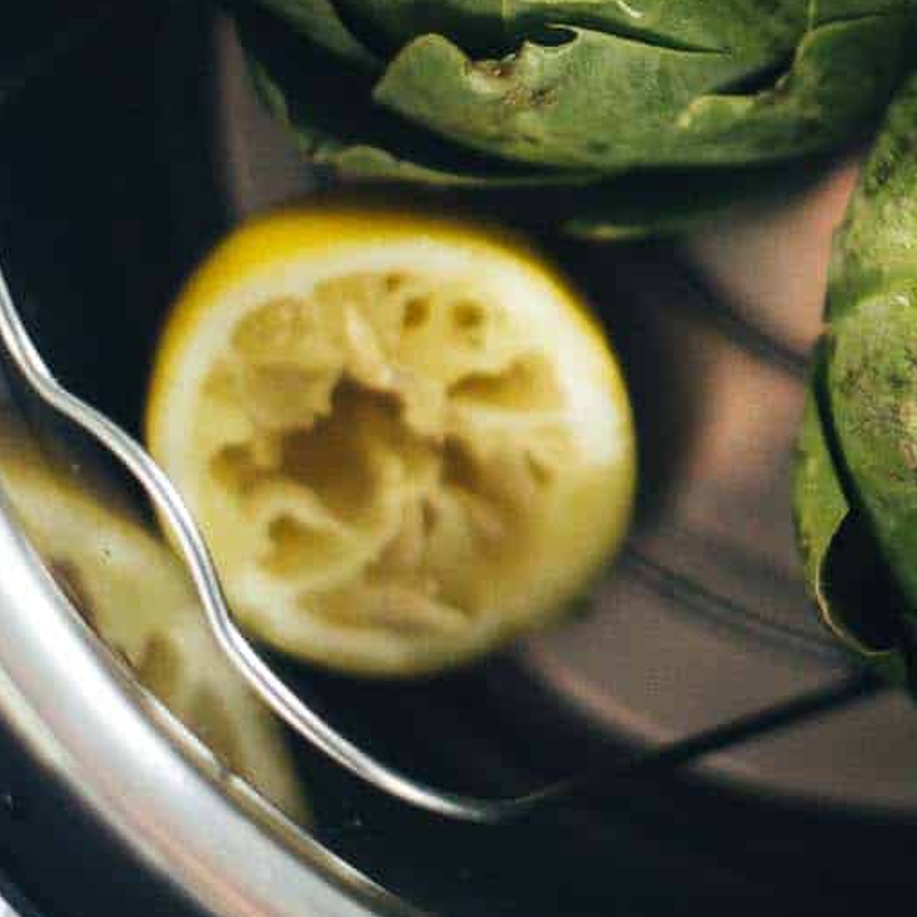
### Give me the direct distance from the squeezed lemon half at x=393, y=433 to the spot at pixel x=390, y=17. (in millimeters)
44 mm

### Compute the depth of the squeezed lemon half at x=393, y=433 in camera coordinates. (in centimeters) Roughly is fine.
45 cm

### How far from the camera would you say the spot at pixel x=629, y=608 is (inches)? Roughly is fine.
19 in

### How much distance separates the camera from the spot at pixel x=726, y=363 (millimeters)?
474 mm

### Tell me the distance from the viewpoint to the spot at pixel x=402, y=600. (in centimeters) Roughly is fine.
45 cm

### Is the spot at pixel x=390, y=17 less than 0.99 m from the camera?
yes

